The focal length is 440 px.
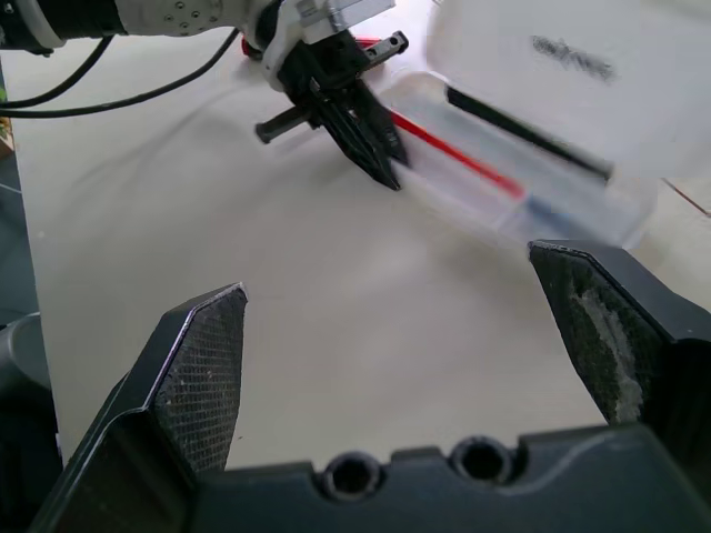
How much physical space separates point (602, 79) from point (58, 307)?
1.082ft

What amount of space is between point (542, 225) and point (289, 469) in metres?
0.236

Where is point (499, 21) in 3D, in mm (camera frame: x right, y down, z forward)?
(84, -138, 244)

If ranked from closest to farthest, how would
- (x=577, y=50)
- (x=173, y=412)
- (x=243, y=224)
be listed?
(x=173, y=412) → (x=577, y=50) → (x=243, y=224)

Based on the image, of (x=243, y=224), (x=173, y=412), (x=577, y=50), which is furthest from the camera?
(x=243, y=224)

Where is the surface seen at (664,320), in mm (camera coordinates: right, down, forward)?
(45, 8, 62)

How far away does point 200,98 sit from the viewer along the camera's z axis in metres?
0.350

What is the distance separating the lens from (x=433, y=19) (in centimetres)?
27.9

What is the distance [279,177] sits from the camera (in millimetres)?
303

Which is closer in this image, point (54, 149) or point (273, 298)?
point (273, 298)

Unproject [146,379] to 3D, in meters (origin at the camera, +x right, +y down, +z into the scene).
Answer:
(-0.030, 0.017, 0.064)

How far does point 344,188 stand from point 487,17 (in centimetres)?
13.0

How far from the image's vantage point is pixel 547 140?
254mm

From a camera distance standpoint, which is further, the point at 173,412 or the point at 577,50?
the point at 577,50

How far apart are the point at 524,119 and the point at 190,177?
22.1 centimetres

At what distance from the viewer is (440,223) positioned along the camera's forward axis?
0.902 feet

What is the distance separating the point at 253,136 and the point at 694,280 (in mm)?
302

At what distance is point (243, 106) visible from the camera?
1.127 feet

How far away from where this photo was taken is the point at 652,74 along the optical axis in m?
0.209

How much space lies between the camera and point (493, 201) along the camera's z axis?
0.867ft

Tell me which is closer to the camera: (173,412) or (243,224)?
(173,412)

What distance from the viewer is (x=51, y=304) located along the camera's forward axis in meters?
0.263

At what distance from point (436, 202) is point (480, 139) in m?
0.052
